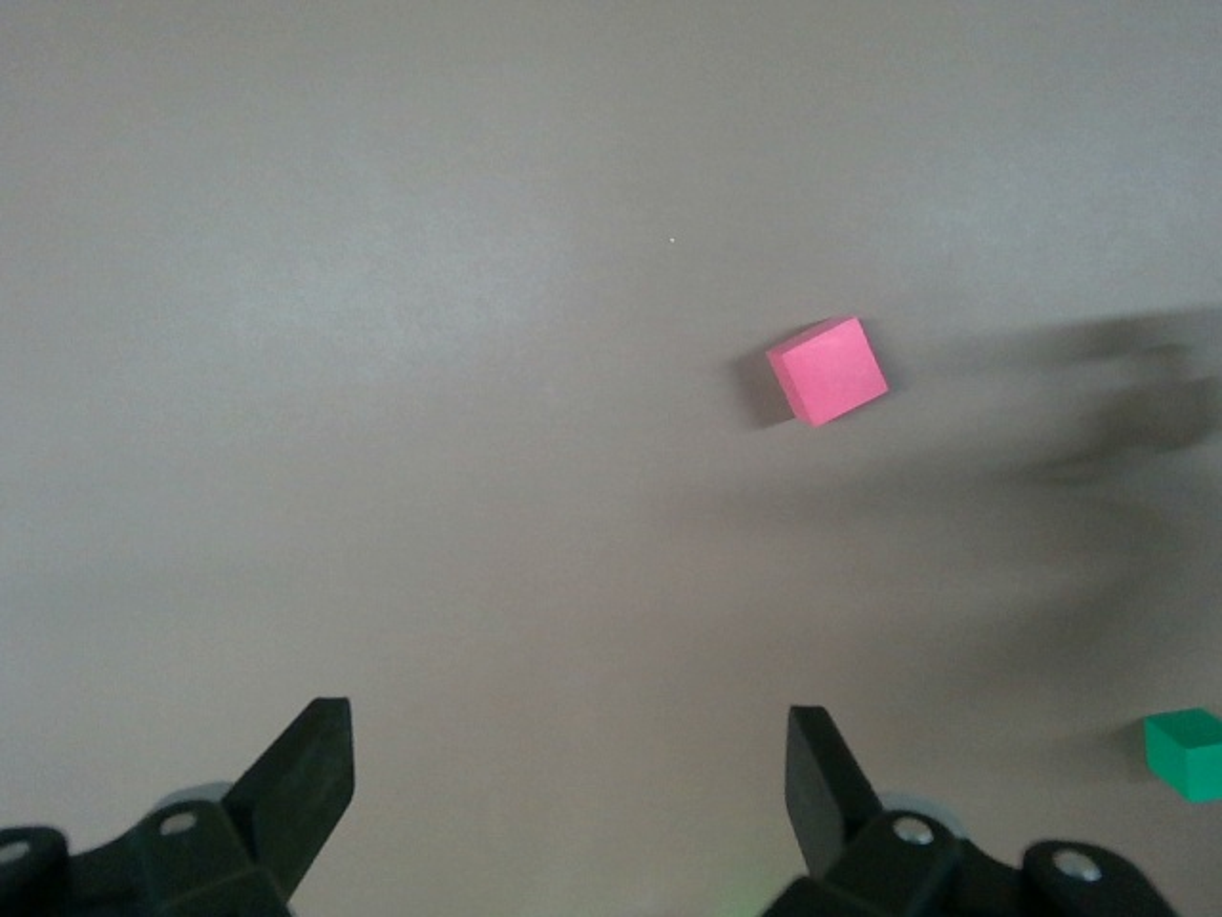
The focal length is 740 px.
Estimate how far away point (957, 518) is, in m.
0.608
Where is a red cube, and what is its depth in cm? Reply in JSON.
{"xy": [829, 367], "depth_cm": 52.7}
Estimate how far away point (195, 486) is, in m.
0.615
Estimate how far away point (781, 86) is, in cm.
54.9
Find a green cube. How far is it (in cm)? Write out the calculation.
Position in the image: (1184, 749)
Endpoints: (1180, 711), (1180, 797)
Size in the image = 797 - 711 = 86 px
Actual size ~ 7.0 cm
Distance = focal length * actual size / size in the image = 740 * 7.0 / 86 = 60.2 cm
